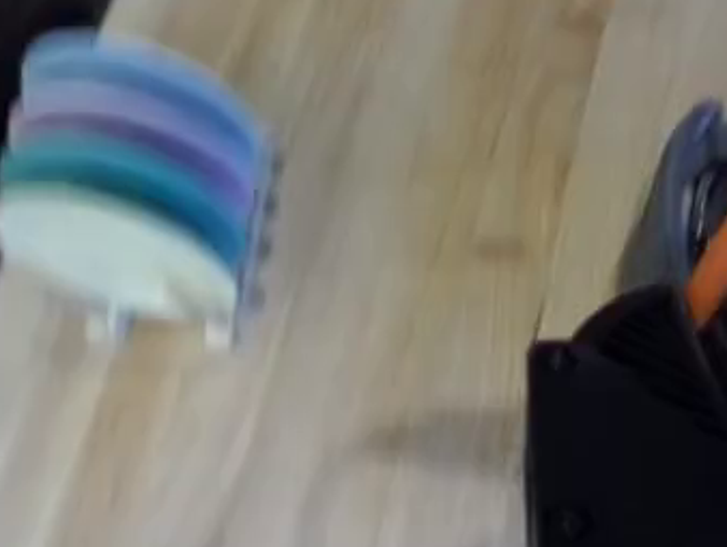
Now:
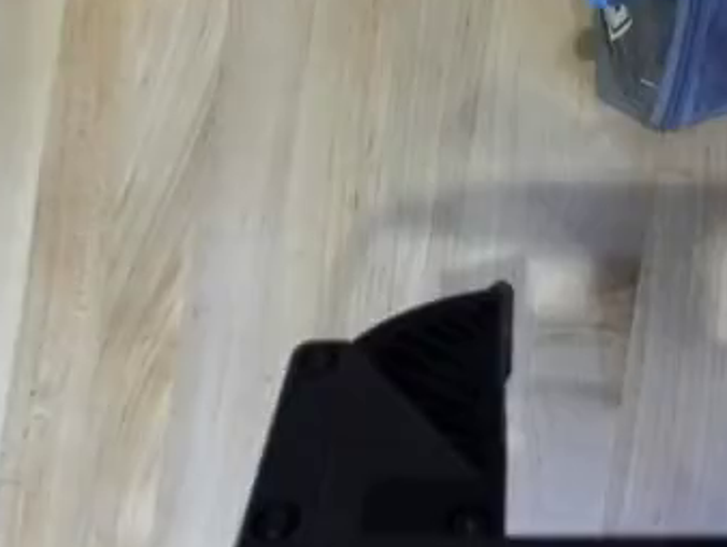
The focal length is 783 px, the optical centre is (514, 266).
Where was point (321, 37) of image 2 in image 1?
[342, 459]
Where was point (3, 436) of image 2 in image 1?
out of view
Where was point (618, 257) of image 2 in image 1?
out of view
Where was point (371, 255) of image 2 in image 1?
out of view
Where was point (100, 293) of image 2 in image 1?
out of view
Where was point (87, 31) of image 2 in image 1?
[114, 430]
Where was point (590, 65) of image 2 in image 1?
hidden
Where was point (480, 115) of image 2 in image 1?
out of view
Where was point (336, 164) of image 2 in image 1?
out of view
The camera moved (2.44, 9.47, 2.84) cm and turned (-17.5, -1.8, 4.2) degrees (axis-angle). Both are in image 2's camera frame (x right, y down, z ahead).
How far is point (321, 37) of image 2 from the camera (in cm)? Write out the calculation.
Same point in image 1: (342, 459)
Lens distortion: small
Without the rotation = (342, 459) rotated by (17.5, 1.8, -4.2) degrees = (378, 226)
Parallax in y = 226 - 37 = 189 px
Pixels from centre = 226 - 266 = -40 px
Depth = (focal length × move down - pixels from centre × move ahead) / parallax = (783 × 9.47 - (-40) × 2.84) / 189 = (7415.01 - (-113.6)) / 189 = 7528.61 / 189 = 39.8 cm
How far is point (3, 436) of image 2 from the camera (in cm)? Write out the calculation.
Same point in image 1: out of view, so can't triangulate
Estimated depth ≈ 41.8 cm
